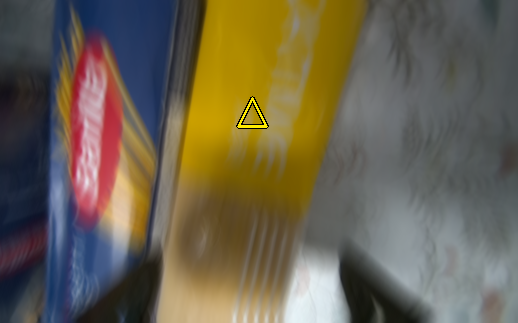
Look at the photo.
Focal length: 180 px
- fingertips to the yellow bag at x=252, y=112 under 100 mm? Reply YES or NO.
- YES.
